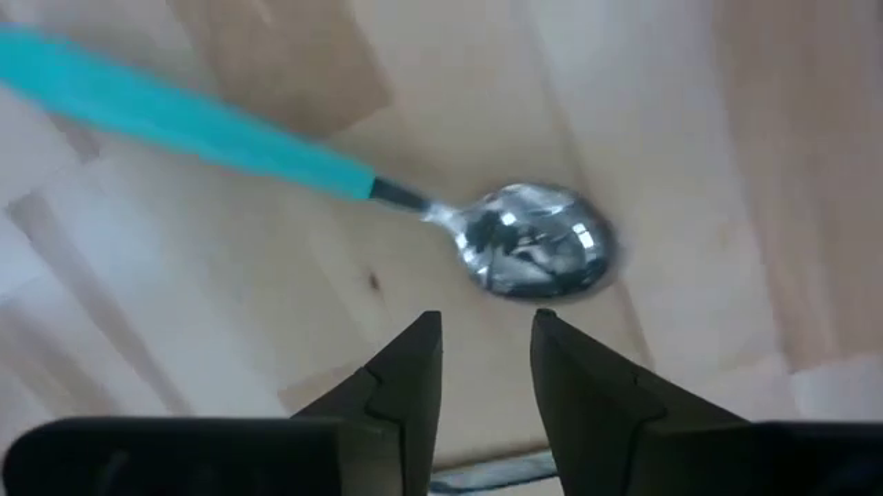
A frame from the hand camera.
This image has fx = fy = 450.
Q: Quick sanity check: is the teal-handled spoon at pixel (537, 258) closer than 2 centimetres to the end effector tips?
1: Yes
2: No
A: 2
